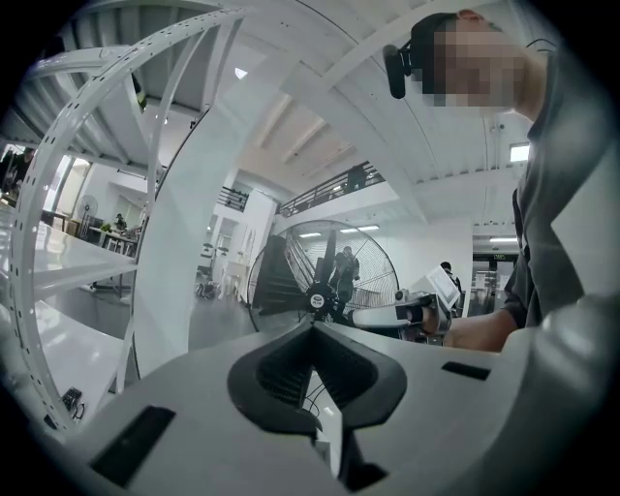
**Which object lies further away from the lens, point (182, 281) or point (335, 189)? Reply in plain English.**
Given point (182, 281) and point (335, 189), the farther one from the lens is point (335, 189).

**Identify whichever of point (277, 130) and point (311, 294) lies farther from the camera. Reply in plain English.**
Of the two, point (277, 130) and point (311, 294), the farther is point (277, 130).

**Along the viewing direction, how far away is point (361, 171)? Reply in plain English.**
The distance from the camera to point (361, 171) comes out to 3.22 metres.

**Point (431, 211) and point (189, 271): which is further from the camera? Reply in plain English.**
Depth comparison of point (431, 211) and point (189, 271): the farther is point (431, 211).

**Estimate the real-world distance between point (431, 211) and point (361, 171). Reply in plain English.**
distance from point (431, 211) to point (361, 171) is roughly 1.82 metres

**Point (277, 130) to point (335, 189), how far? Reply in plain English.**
Measured in 3D, the distance from point (277, 130) to point (335, 189) is 3.21 metres.

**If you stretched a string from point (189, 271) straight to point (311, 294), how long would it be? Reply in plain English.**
Point (189, 271) and point (311, 294) sit about 0.55 metres from each other.

